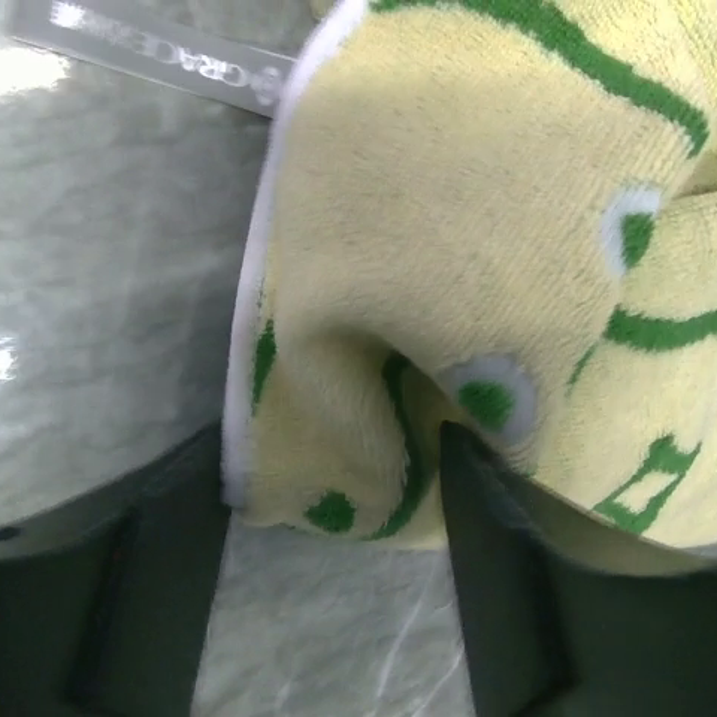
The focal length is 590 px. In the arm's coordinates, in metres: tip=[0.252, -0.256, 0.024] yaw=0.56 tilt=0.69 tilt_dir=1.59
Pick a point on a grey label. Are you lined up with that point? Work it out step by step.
Grey label: pixel (109, 33)
Spot straight below the gripper: (337, 431)
Gap right in the picture ≈ -0.044 m
Gap up in the picture ≈ 0.089 m
Picture right, in the arm's axes = (cos(yaw), sin(yaw)) = (cos(0.56), sin(0.56)) = (0.847, 0.531)
Picture up, in the arm's axes = (-sin(yaw), cos(yaw)) = (-0.531, 0.847)
Move = gap right · picture right + gap up · picture up = -0.044 · (0.847, 0.531) + 0.089 · (-0.531, 0.847) = (-0.085, 0.052) m
New position = tip + move = (0.252, -0.256) + (-0.085, 0.052) = (0.167, -0.204) m
Length of the move = √((-0.085)² + 0.052²) = 0.100 m
Lined up (within 0.02 m)? 0.100 ≥ 0.02, so no
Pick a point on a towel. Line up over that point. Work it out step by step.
Towel: pixel (544, 230)
Spot straight below the gripper: (337, 431)
Gap right in the picture ≈ 0.030 m
Gap up in the picture ≈ 0.052 m
Picture right, in the arm's axes = (cos(yaw), sin(yaw)) = (cos(0.56), sin(0.56)) = (0.847, 0.531)
Picture up, in the arm's axes = (-sin(yaw), cos(yaw)) = (-0.531, 0.847)
Move = gap right · picture right + gap up · picture up = 0.030 · (0.847, 0.531) + 0.052 · (-0.531, 0.847) = (-0.002, 0.060) m
New position = tip + move = (0.252, -0.256) + (-0.002, 0.060) = (0.250, -0.196) m
Length of the move = √((-0.002)² + 0.060²) = 0.060 m
Lined up before moving (within 0.02 m)? 0.060 ≥ 0.02, so no
